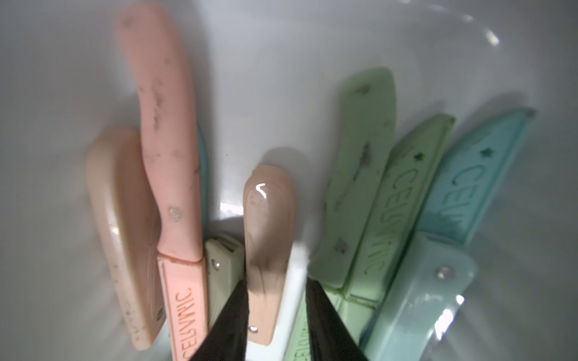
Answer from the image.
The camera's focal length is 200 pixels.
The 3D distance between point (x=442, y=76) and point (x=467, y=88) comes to 10 millimeters.
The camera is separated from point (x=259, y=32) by 68 millimeters.
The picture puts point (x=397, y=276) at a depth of 86 millimeters.
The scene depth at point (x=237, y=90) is 75 millimeters.
